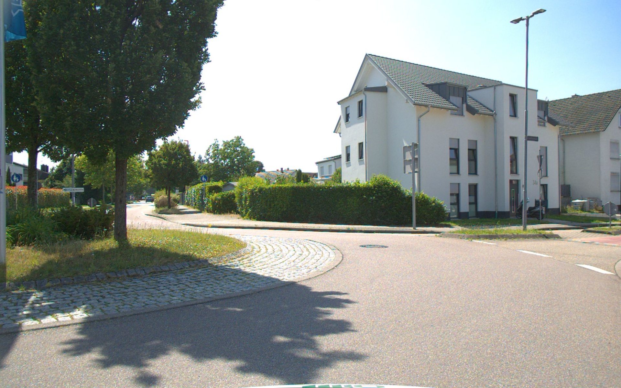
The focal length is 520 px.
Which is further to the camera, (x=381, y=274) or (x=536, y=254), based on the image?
(x=536, y=254)

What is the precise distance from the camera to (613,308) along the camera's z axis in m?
6.84

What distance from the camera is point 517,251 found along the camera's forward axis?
14.3 meters

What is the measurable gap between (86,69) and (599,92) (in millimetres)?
52599

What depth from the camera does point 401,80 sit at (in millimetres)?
33955

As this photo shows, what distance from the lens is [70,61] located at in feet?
31.5

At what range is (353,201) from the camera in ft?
90.5

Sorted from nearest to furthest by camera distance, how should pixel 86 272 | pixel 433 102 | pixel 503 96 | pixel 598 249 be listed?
pixel 86 272
pixel 598 249
pixel 433 102
pixel 503 96

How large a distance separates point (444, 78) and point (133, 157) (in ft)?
107

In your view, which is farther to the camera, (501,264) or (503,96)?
(503,96)

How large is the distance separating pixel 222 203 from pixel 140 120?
30.5 m

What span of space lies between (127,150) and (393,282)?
5636 millimetres

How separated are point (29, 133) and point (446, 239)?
13.5m

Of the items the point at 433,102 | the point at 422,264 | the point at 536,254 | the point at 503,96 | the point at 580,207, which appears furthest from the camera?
the point at 580,207

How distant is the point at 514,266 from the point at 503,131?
26.0 metres

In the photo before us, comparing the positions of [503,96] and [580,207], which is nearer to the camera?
[503,96]

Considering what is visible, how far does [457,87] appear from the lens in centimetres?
3435

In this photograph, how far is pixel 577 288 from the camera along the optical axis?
27.2 ft

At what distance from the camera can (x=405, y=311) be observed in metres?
6.52

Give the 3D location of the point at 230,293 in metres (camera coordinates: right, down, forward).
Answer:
(-1.21, 1.39, 7.41)

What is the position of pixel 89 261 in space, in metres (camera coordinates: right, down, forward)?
(-3.87, 1.15, 8.95)

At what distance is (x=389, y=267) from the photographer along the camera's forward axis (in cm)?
1043

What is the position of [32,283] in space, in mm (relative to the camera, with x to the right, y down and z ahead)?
(-4022, 1259, 7432)
